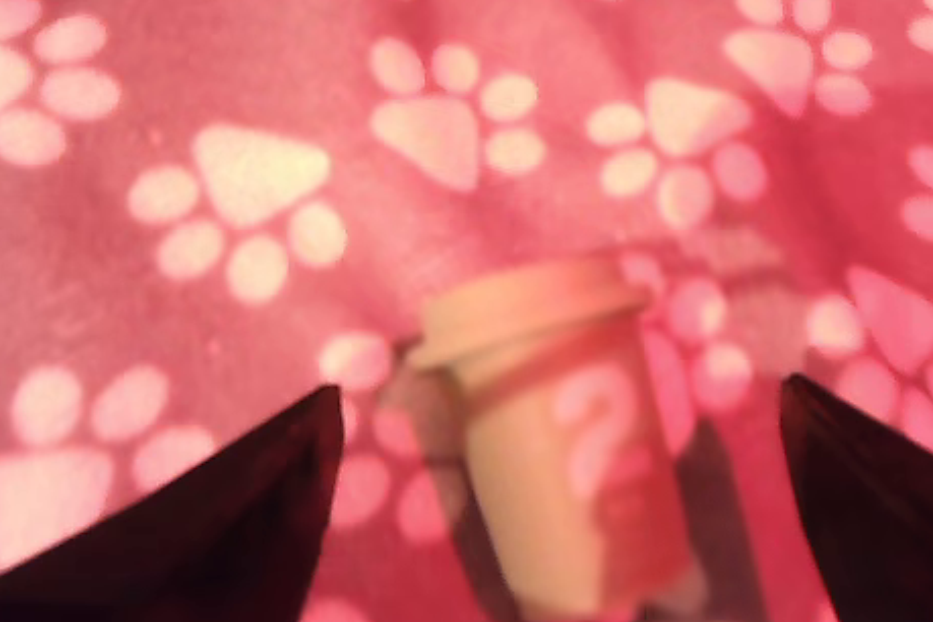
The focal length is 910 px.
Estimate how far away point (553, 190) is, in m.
0.162
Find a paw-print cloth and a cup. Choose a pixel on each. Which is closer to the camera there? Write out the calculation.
Paw-print cloth: at (285, 23), depth ~ 16.8 cm
Cup: at (539, 340), depth ~ 11.8 cm
Comparison: 11.8 < 16.8
Closer: cup
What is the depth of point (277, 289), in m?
0.147
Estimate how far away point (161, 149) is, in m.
0.154
